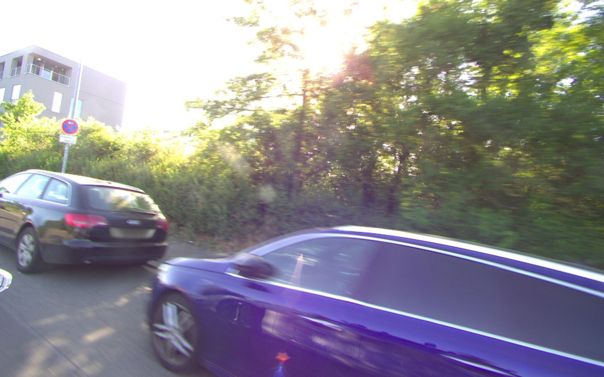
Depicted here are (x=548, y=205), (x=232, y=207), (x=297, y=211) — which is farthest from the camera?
(x=232, y=207)

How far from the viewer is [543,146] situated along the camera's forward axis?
15.5 ft

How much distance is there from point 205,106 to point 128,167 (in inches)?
205

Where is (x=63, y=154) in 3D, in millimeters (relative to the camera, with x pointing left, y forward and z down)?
(11735, 15168, -2001)

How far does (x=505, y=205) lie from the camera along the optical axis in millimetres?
5960

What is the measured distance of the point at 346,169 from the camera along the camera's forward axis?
23.5 feet

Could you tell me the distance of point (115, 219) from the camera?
14.8 ft

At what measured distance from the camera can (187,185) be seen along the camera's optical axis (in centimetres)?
871

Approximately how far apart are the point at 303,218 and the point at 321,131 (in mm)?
1807

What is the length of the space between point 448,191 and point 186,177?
696 centimetres

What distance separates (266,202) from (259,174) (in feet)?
5.45

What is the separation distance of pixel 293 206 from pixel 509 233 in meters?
4.17

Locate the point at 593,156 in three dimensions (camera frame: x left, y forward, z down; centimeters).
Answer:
(-417, 445, -56)

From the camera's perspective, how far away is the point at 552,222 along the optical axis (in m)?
5.35

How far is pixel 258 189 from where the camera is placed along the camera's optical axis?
24.7 feet

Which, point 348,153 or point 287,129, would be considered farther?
point 348,153

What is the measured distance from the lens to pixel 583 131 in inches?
168

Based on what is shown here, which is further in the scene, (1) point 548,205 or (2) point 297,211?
(2) point 297,211

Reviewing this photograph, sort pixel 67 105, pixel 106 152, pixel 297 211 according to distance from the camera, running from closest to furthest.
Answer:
pixel 297 211, pixel 106 152, pixel 67 105

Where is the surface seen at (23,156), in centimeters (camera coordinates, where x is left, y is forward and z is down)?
(1385, 1534, -190)

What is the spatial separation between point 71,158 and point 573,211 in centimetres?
1656

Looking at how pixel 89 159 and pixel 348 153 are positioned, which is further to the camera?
pixel 89 159

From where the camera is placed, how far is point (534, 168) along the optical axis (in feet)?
16.3
